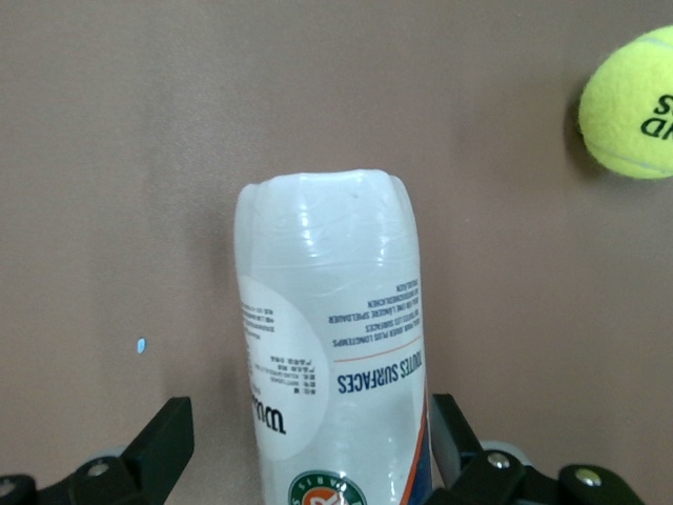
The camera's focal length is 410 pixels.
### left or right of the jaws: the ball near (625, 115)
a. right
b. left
a.

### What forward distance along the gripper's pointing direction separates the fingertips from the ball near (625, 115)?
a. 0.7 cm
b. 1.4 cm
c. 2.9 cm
c.

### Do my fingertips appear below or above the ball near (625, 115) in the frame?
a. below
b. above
a.

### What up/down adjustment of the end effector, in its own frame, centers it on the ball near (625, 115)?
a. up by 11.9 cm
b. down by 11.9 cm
a.

